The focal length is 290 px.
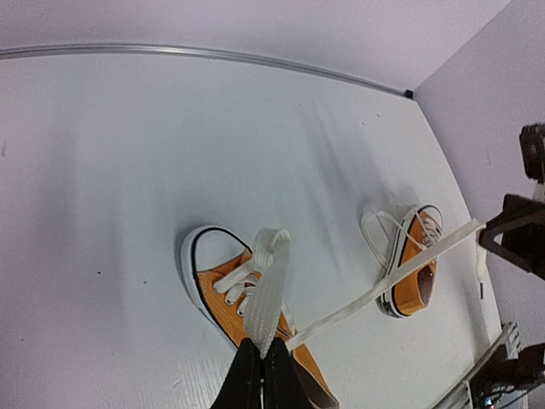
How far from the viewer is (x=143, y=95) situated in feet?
1.286

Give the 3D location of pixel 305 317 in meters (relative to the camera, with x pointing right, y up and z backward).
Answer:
(0.052, -0.152, -0.351)

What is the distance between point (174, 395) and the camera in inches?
9.89

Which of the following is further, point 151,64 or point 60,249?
point 151,64

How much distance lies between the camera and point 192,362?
27.6cm

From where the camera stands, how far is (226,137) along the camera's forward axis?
0.419 metres

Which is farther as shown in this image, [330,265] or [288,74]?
[288,74]

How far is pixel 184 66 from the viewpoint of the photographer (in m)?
0.449

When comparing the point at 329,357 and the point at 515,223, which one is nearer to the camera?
the point at 515,223

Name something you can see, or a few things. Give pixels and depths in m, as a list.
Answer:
- shoe (223, 295): 0.280 m

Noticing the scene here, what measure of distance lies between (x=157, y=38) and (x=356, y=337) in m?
0.596

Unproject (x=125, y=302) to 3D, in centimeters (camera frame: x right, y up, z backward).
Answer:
(-15.0, -11.1, -27.4)

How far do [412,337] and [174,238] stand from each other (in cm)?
40.7

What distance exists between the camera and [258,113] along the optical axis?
467 mm

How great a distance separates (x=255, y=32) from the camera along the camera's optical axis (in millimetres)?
502

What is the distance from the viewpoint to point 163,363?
26.3 cm

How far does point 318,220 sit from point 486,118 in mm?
596

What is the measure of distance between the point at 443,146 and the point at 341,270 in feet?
1.883
